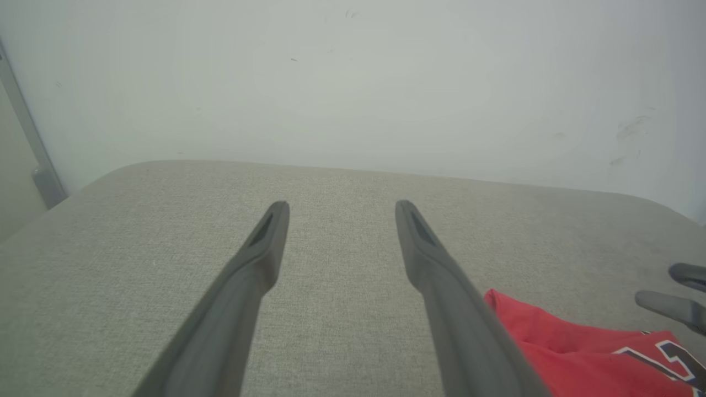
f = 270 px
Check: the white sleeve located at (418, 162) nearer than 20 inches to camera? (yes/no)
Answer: I can't tell, because I don't see any white sleeve.
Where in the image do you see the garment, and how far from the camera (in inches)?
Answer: (579, 353), 7 inches
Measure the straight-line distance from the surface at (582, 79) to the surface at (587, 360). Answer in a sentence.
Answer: The direct distance between the surface at (582, 79) and the surface at (587, 360) works out to 26 inches.
